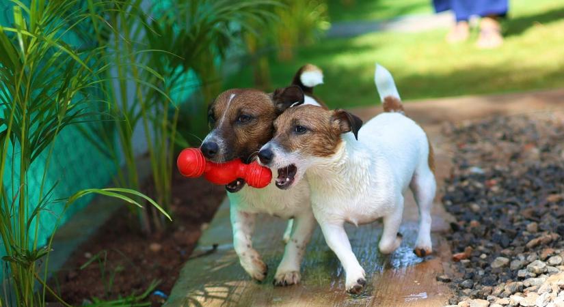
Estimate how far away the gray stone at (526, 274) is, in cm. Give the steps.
Opposite edges: (516, 275), (535, 273)
True size ≈ 9.7 cm
Apparent size = √((535 − 516)² + (275 − 273)²) = 19 px
Focal length ≈ 710 px
Depth = focal length × true size / apparent size = 710 × 9.7 / 19 = 362.5 cm
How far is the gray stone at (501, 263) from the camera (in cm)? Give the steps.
Opposite edges: (490, 264), (509, 260)
True size ≈ 10.5 cm
Apparent size = √((509 − 490)² + (264 − 260)²) = 19 px
Depth = focal length × true size / apparent size = 710 × 10.5 / 19 = 392.4 cm
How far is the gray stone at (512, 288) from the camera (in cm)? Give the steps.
Opposite edges: (503, 289), (523, 285)
True size ≈ 9.8 cm
Apparent size = √((523 − 503)² + (289 − 285)²) = 20 px
Depth = focal length × true size / apparent size = 710 × 9.8 / 20 = 347.9 cm
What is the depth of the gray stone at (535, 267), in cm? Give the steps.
Opposite edges: (526, 267), (546, 267)
True size ≈ 10.2 cm
Apparent size = 546 − 526 = 20 px
Depth = focal length × true size / apparent size = 710 × 10.2 / 20 = 362.1 cm
